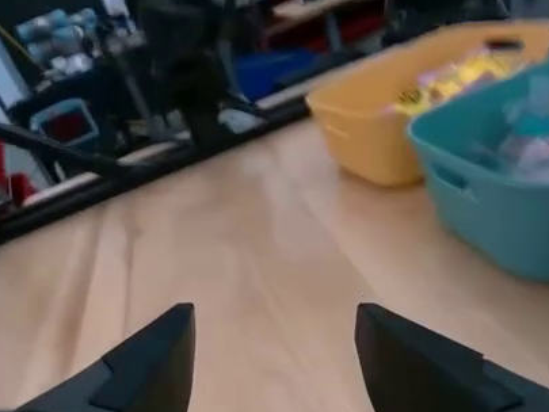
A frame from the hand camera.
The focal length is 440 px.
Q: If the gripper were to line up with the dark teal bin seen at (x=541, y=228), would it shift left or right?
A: Right.
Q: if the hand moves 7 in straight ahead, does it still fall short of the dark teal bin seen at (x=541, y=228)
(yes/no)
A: No.
